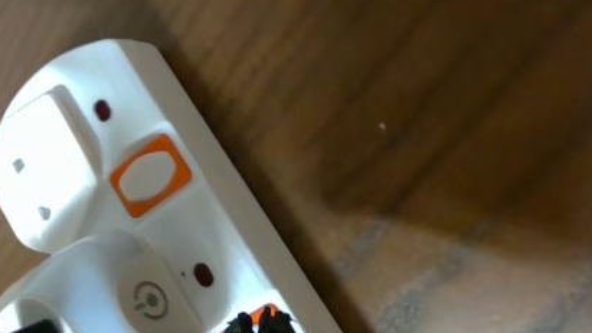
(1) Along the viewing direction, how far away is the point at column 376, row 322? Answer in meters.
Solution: Roughly 0.129 m
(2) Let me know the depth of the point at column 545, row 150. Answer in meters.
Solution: Roughly 0.108 m
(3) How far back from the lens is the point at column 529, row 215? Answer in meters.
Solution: Roughly 0.111 m
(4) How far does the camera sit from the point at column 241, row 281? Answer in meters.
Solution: Roughly 0.119 m
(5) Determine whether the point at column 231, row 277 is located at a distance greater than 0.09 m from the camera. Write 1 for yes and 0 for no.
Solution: 1
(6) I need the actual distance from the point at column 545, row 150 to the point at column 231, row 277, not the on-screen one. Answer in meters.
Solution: Roughly 0.078 m
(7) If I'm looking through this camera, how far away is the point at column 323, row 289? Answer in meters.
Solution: Roughly 0.134 m
